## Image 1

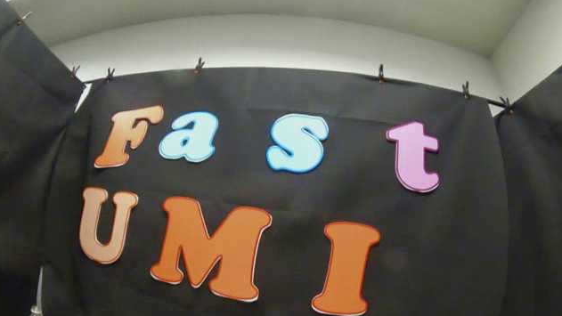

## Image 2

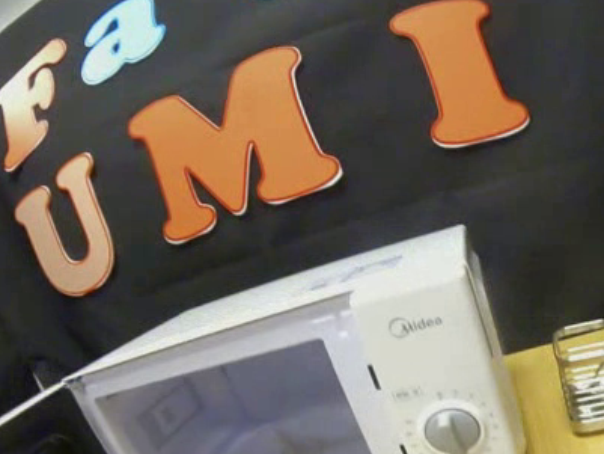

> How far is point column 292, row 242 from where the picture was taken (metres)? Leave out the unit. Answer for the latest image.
0.781
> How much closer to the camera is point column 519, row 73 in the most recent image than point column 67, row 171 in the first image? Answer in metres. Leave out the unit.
0.288
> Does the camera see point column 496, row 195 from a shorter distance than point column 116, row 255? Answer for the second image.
Yes
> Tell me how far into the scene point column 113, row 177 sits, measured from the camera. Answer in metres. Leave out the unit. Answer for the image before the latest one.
0.898
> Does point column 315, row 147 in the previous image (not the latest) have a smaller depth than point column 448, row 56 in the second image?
No
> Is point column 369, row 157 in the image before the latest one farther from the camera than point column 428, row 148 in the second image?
Yes
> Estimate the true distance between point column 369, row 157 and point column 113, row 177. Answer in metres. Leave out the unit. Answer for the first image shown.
0.871
